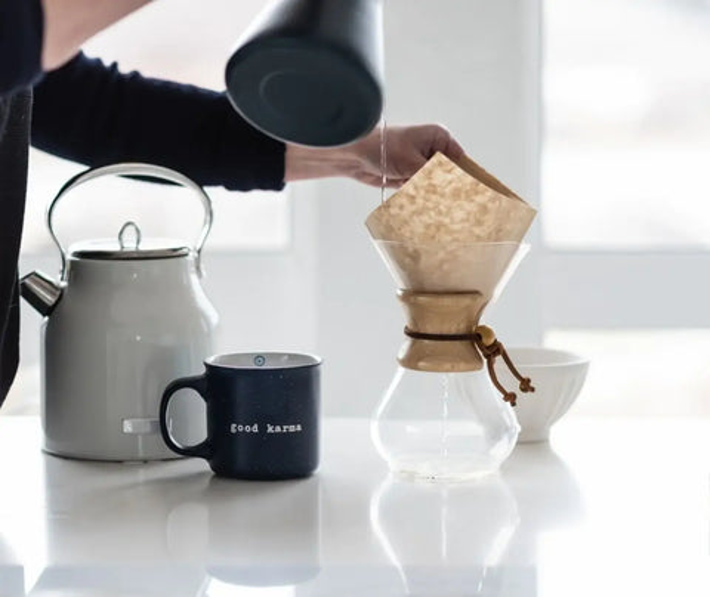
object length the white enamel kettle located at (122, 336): 0.3 m
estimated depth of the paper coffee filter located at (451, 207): 2.0 m
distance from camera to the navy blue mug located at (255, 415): 2.0 m
